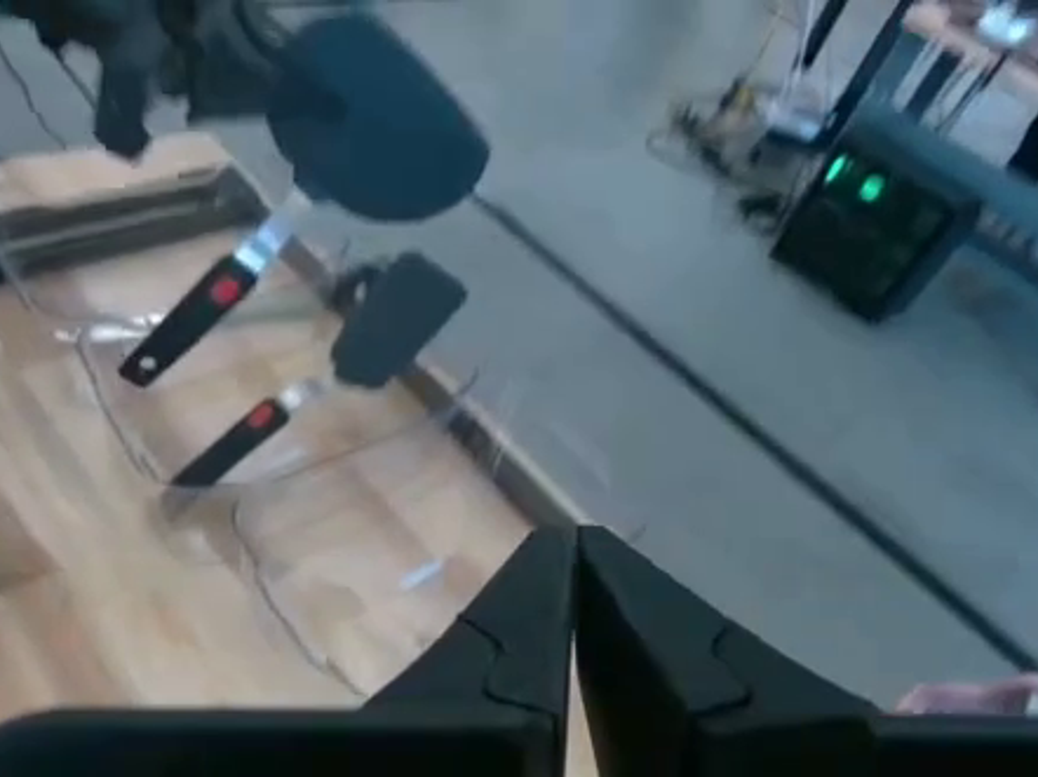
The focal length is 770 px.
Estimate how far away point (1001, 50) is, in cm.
241.5
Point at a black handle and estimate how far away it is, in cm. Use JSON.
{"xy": [268, 419], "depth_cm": 57.3}
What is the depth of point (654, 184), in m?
3.062
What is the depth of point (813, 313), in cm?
271.7
